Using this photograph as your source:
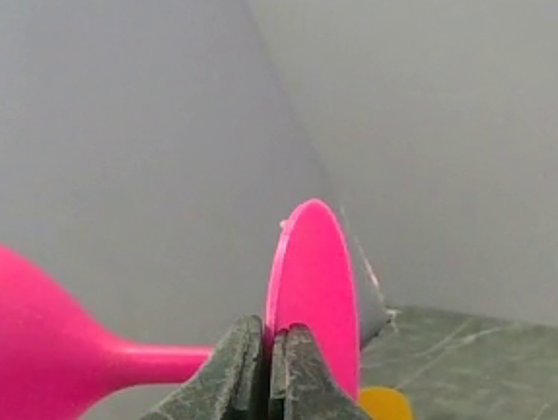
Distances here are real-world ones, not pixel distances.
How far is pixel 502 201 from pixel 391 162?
0.480 ft

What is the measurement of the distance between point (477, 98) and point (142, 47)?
0.357 meters

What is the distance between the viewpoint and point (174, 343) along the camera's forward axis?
86.7cm

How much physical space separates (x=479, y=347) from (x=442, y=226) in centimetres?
15.2

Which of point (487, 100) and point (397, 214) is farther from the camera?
point (397, 214)

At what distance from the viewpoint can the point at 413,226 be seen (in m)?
0.955

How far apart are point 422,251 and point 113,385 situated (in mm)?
817

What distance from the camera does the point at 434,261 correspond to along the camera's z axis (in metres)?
0.970

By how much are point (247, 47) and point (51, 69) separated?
24.9 cm

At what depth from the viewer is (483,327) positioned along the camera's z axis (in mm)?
942

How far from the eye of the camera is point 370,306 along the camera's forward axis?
42.22 inches

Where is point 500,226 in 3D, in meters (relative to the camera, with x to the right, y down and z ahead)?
(0.250, 0.019, 0.855)

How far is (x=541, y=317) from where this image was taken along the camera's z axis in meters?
0.895

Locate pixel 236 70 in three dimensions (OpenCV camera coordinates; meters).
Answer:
(-0.050, -0.164, 0.914)

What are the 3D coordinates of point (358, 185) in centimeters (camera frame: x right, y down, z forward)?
(10.3, -3.1, 98.3)

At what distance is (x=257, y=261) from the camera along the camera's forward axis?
941 millimetres

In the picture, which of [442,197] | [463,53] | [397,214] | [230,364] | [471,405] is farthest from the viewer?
[397,214]

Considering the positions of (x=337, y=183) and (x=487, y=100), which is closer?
(x=487, y=100)

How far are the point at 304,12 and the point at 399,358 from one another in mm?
436

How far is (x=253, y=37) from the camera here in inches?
36.61

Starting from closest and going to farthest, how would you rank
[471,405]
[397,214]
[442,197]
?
[471,405] < [442,197] < [397,214]

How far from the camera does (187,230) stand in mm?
876

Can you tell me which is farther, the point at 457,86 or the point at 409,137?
the point at 409,137
